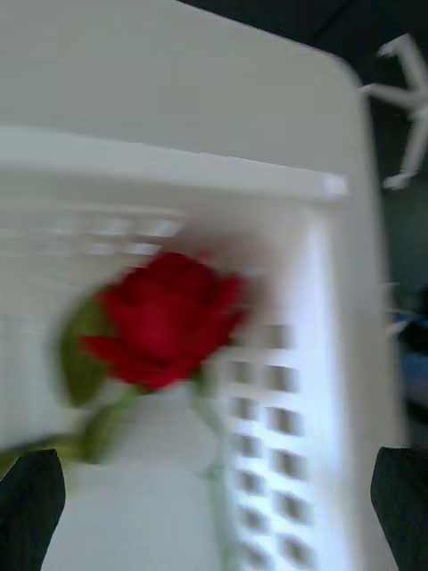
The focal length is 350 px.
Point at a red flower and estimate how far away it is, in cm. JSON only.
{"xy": [164, 322], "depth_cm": 16.9}
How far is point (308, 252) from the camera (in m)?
0.180
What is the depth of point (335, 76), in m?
0.361
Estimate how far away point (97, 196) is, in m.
0.139
